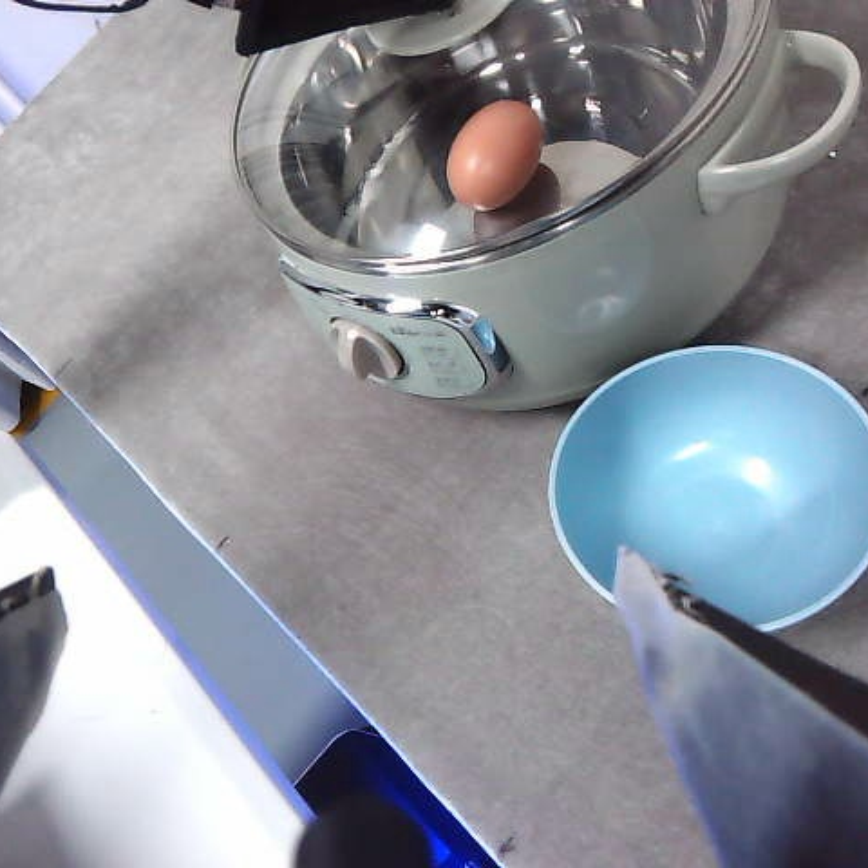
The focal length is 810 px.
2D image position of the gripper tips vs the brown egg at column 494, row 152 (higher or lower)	lower
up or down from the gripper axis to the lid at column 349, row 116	up
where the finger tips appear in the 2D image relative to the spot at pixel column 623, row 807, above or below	above
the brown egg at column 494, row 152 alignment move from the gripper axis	right: 70 millimeters; up: 55 millimeters
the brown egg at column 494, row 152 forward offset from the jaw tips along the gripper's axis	302 millimeters
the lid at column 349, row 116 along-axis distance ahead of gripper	364 millimeters
